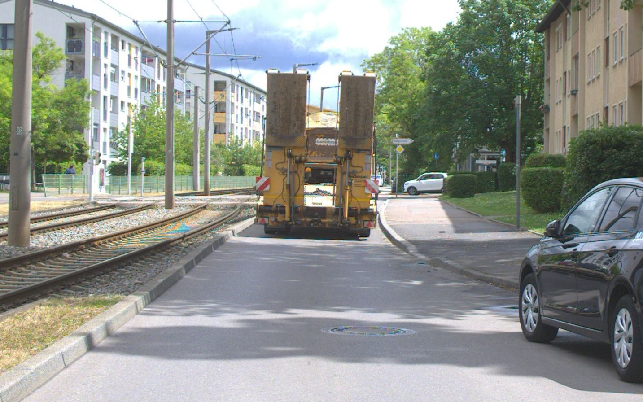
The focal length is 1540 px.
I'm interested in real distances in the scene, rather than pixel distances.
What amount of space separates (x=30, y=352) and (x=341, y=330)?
3.47 meters

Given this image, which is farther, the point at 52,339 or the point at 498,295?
the point at 498,295

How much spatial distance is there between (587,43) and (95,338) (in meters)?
61.5

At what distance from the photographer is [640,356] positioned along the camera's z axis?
421 inches

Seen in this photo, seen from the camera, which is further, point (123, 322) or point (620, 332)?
point (123, 322)

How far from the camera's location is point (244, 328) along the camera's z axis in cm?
1454

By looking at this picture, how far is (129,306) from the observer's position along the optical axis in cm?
1523

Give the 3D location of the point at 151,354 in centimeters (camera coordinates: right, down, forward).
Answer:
(-136, 122, 1237)

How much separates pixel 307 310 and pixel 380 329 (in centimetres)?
192

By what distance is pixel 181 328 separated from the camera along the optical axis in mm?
14424

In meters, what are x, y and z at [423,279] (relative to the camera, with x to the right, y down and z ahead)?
(1.42, 1.08, 21.27)

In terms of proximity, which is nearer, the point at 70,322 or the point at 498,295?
the point at 70,322

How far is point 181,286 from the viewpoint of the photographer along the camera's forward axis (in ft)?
60.0

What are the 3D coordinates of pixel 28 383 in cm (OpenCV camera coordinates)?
(-187, 116, 983)

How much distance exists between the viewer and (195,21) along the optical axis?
193 ft

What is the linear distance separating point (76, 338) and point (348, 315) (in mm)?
3847

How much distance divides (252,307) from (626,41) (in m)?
44.2

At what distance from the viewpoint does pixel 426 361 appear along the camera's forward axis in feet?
39.6

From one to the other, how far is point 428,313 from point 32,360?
5906 mm

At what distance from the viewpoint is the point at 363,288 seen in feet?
64.7

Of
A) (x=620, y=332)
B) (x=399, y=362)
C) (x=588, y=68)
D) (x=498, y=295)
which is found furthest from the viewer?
(x=588, y=68)

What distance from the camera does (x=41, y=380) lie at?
33.0ft

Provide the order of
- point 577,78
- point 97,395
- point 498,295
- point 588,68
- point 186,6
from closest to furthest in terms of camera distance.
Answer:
point 97,395 → point 498,295 → point 186,6 → point 588,68 → point 577,78
